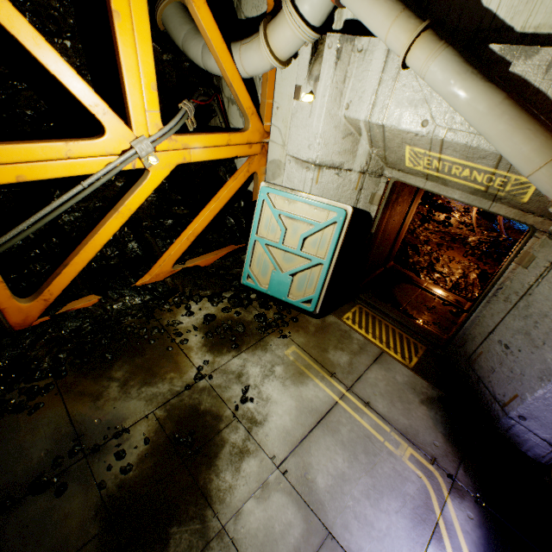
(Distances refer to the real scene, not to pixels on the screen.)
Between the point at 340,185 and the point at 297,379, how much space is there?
3.13 m

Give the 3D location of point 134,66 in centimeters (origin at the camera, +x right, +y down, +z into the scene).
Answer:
(-172, -255, 337)

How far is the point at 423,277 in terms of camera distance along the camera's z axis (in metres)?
6.43

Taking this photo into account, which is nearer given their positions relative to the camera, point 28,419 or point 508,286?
point 28,419

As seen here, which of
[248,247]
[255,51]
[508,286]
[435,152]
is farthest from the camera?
[248,247]

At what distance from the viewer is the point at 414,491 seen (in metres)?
3.14

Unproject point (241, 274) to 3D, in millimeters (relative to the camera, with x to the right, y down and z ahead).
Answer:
(-733, -28, 5941)

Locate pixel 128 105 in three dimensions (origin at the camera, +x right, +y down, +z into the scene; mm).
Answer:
(-1880, -2178, 3529)

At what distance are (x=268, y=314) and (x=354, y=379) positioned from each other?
182 centimetres

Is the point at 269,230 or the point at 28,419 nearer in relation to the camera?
the point at 28,419

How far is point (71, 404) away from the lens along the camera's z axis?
3.45 metres

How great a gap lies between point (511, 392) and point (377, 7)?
4.82m

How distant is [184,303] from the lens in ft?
16.5

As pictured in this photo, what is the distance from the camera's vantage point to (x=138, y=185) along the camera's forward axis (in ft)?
13.6

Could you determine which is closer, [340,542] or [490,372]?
[340,542]

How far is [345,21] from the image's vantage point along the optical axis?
372 cm

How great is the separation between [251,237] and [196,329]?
6.07 ft

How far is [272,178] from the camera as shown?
18.8 ft

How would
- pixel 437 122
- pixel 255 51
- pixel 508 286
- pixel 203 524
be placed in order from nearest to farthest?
pixel 203 524 → pixel 437 122 → pixel 508 286 → pixel 255 51

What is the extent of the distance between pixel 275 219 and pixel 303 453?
3.41 metres

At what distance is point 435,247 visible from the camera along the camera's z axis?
766cm

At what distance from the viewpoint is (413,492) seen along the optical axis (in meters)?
3.13

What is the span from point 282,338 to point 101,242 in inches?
125
